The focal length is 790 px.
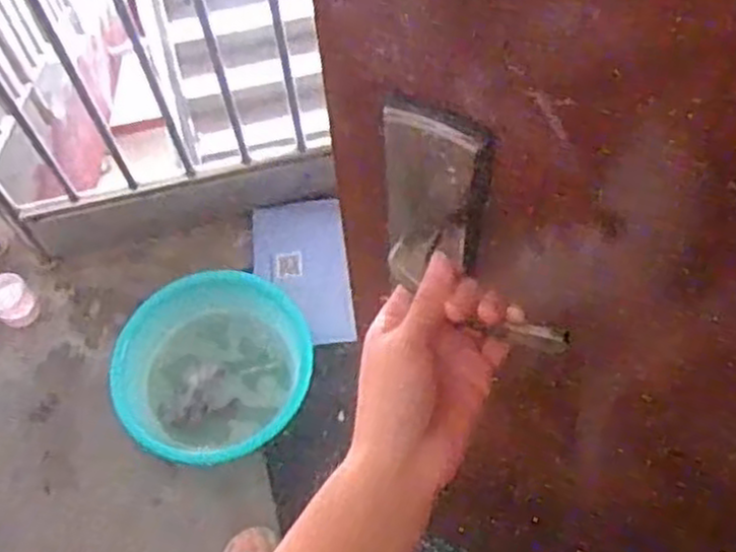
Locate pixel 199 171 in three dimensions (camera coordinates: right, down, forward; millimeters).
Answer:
(-353, -218, 1663)

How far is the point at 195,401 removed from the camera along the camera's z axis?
153.1 centimetres

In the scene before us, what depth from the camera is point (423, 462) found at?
42.5 cm

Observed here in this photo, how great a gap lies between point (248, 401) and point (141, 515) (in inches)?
12.38

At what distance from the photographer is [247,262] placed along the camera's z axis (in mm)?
1866

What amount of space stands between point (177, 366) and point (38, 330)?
1.120 ft

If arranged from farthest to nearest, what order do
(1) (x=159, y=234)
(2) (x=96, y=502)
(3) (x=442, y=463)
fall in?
(1) (x=159, y=234), (2) (x=96, y=502), (3) (x=442, y=463)

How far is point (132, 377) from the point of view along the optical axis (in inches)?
61.41

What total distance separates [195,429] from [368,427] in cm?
118.2

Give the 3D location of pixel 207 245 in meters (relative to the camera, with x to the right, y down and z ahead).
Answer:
(-0.366, -0.071, 1.811)

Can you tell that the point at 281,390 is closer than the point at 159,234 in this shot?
Yes

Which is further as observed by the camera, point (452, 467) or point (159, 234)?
point (159, 234)

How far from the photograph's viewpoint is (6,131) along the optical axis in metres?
1.920

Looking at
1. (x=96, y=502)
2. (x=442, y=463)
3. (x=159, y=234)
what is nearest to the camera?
(x=442, y=463)

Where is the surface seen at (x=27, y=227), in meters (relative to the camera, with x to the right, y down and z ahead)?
(-0.685, -0.097, 1.601)

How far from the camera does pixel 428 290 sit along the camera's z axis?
44.5 cm

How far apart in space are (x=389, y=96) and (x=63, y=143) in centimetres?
218.9

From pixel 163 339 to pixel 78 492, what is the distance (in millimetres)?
342

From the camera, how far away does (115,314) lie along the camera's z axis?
1786 mm

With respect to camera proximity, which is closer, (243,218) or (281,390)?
(281,390)

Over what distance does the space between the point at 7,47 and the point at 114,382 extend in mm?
1128

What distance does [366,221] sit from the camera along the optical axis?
0.530 metres

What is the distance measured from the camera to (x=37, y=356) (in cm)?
170.7
